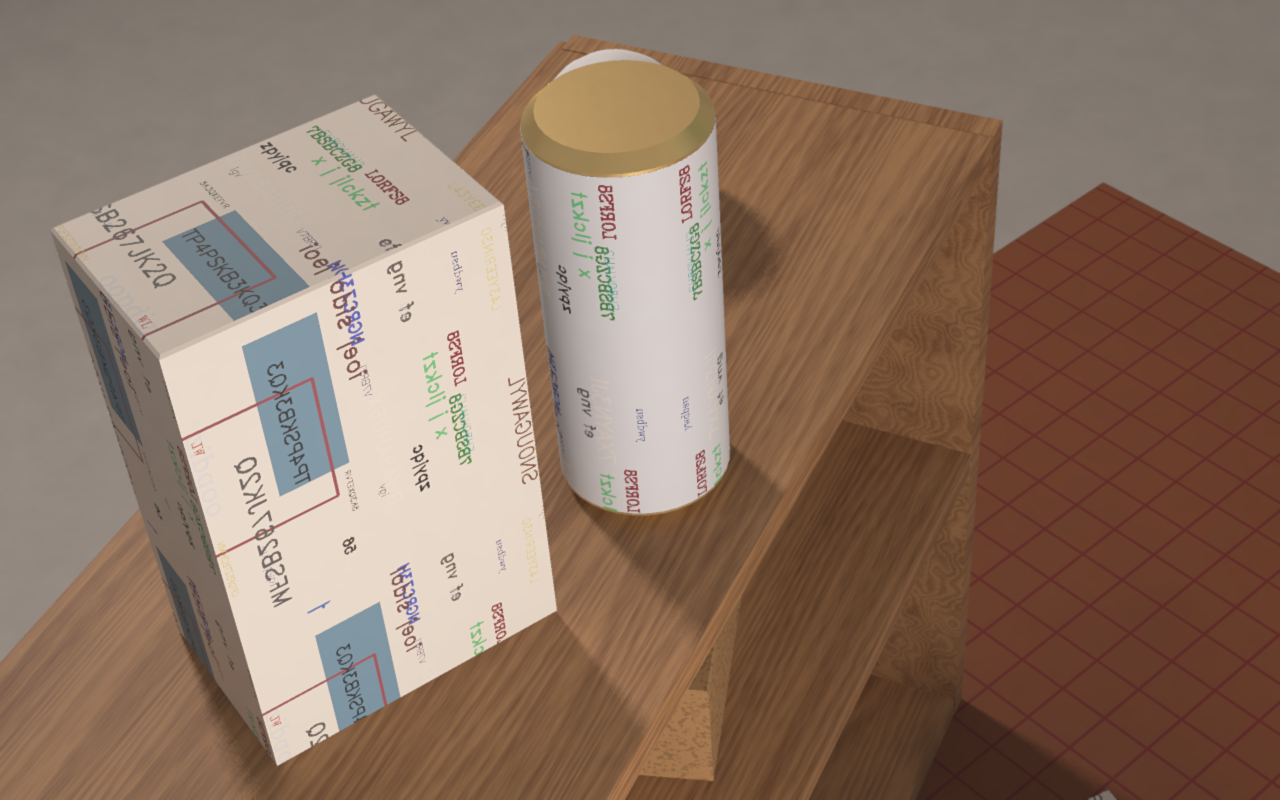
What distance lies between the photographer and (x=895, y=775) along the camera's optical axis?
0.934 m

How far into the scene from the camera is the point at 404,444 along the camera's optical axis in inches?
20.03

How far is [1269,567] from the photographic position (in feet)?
3.387

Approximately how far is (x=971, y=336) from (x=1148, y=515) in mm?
298

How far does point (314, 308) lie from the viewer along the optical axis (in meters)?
0.467

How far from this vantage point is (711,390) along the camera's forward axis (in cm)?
58.6

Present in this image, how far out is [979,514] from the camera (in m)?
1.074

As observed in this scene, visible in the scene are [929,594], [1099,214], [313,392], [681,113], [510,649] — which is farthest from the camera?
[1099,214]

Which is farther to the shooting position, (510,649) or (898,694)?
(898,694)

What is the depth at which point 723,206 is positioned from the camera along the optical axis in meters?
0.726

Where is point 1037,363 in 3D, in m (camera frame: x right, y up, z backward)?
(0.232, 0.021, -1.162)

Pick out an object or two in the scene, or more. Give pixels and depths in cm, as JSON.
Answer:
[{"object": "can", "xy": [631, 282], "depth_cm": 54.5}]

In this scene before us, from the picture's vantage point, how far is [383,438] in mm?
503

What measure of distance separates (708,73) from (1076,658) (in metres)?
0.380

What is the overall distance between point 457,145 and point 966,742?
175.7cm

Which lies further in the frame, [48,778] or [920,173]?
[920,173]

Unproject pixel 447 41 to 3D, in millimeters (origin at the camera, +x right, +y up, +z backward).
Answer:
(-269, 502, -2793)

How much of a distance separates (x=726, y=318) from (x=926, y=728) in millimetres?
349
